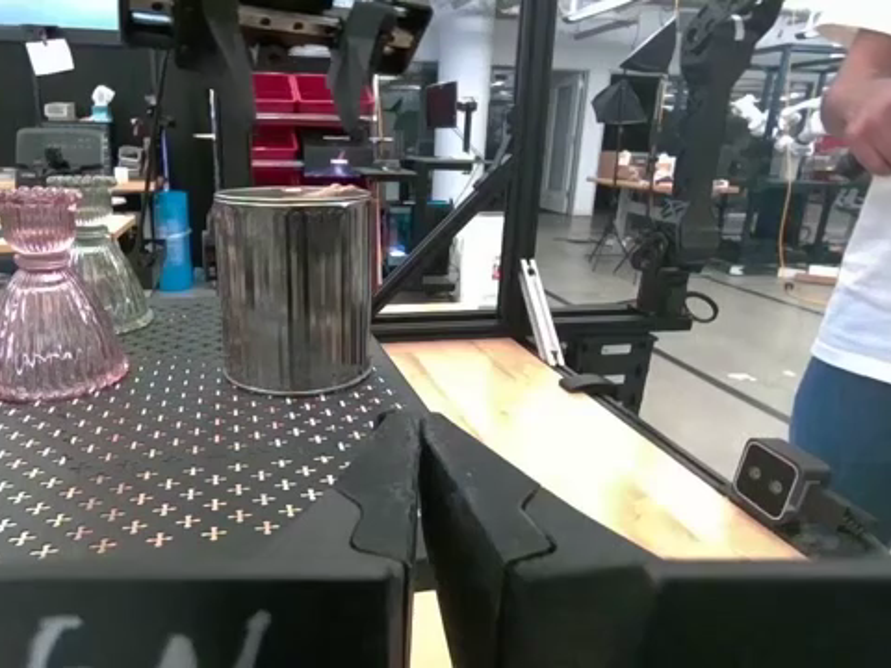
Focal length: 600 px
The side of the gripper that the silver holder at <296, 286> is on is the left.
